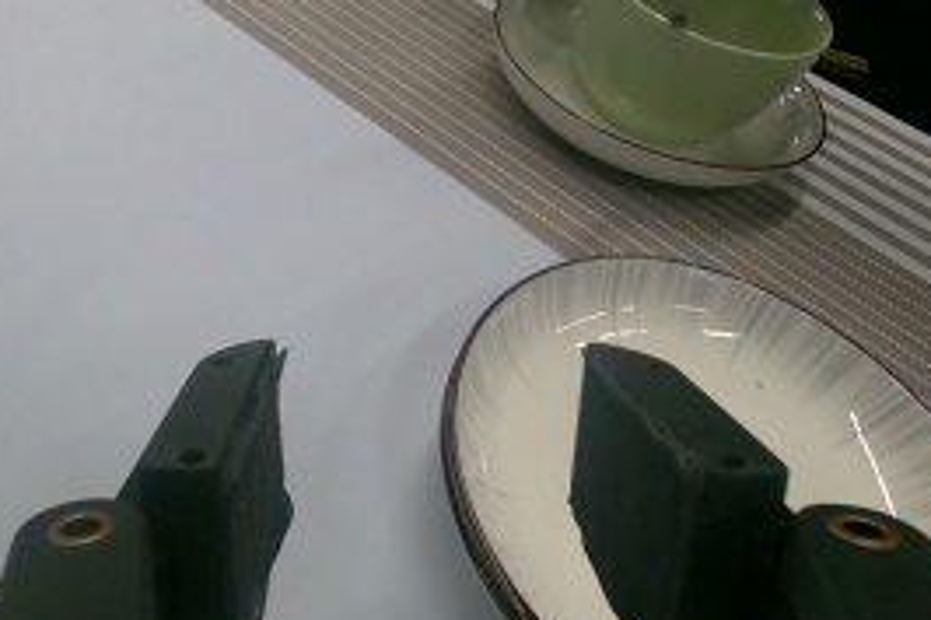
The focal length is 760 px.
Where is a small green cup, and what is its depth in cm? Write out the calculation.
Pixel: (687, 57)
Edge pixels: (579, 70), (806, 70)
Apparent size = 806 − 579 = 227 px
Actual size ≈ 10.1 cm
Distance from the camera = focal length × actual size / apparent size = 760 × 10.1 / 227 = 33.8 cm
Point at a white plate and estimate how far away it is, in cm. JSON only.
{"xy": [862, 443], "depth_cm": 26.5}
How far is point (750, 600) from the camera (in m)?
0.079
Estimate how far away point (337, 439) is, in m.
0.250
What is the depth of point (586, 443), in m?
0.104
